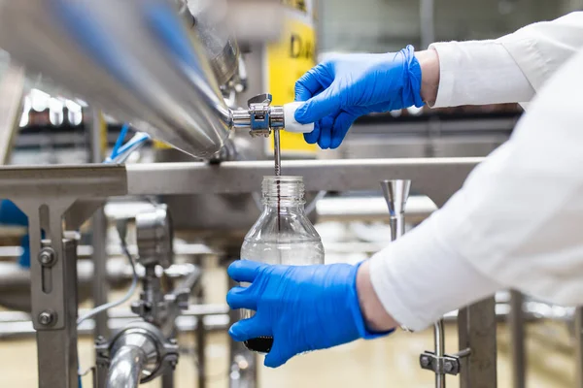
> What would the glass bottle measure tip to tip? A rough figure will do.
Estimated 19 centimetres.
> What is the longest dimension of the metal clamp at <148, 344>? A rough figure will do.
It's 10 centimetres long.
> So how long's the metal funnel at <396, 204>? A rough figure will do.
Approximately 7 centimetres.
